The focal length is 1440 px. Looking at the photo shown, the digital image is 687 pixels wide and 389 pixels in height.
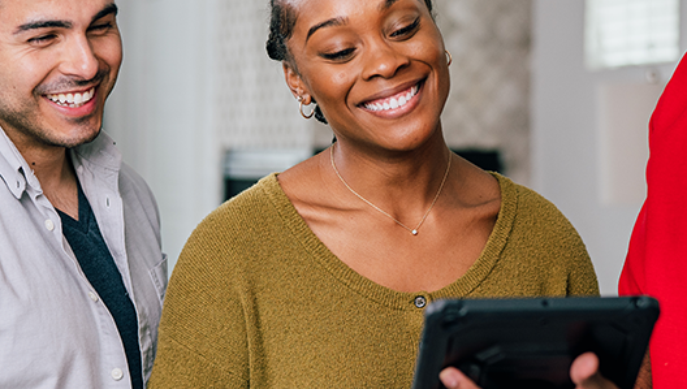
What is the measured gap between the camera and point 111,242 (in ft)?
5.66

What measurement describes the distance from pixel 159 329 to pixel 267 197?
0.63 ft

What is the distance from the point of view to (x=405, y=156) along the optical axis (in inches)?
64.5

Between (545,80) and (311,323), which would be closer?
(311,323)

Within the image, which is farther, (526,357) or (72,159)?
(72,159)

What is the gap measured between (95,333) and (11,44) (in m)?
0.33

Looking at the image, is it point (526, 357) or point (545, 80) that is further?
point (545, 80)

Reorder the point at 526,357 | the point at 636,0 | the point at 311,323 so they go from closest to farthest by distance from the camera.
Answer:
the point at 526,357 < the point at 311,323 < the point at 636,0

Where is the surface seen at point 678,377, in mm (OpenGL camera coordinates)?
(364, -199, -1554)

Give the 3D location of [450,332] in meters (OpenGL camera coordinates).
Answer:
(0.09, -0.11, -1.15)

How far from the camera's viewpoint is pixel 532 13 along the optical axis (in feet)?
16.8

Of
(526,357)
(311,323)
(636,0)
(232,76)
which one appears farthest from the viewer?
(232,76)

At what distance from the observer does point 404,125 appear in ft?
5.24

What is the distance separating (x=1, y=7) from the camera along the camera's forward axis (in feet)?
5.17

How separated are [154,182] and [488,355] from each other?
5584mm

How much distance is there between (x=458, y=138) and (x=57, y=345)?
357cm

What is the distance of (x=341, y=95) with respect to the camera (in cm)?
161

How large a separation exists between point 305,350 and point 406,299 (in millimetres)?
126

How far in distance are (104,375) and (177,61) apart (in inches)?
190

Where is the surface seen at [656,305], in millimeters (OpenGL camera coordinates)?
(257, -91, -1175)

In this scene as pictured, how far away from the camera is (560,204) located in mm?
4838

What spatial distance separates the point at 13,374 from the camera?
1.52 meters

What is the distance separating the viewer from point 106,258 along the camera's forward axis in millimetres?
1709
